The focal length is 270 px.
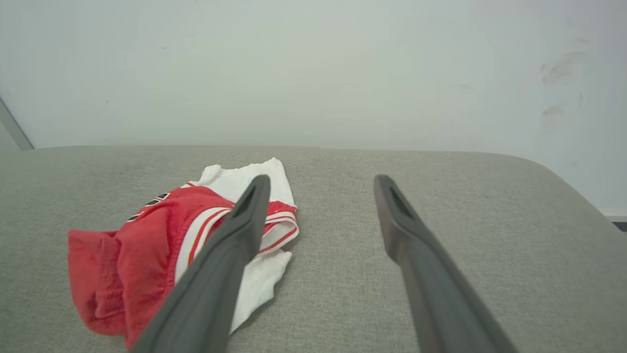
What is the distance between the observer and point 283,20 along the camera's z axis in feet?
1.659

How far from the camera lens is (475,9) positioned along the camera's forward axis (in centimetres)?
46.1

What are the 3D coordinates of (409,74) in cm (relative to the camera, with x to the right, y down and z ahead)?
(20.0, -21.4, 53.7)

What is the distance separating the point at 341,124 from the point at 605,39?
1.790 ft

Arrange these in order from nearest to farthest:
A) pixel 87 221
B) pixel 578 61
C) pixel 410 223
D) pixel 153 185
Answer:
pixel 410 223 → pixel 87 221 → pixel 153 185 → pixel 578 61

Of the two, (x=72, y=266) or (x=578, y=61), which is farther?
(x=578, y=61)

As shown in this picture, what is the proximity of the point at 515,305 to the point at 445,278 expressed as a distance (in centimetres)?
23.6

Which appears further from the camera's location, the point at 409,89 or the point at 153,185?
the point at 409,89

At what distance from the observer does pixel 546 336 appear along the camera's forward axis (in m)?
0.206

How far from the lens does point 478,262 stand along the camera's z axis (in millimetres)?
263

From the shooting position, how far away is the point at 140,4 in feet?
1.698

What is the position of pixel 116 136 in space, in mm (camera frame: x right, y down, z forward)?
(-534, -108, 708)

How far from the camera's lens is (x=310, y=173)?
0.399 metres

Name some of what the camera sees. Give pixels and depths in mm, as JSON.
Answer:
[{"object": "garment", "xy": [136, 246], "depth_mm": 184}]

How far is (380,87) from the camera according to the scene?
1.824 feet

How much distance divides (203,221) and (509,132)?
26.16 inches

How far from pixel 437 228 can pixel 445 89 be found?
37.3 cm

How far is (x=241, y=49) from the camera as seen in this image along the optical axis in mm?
545
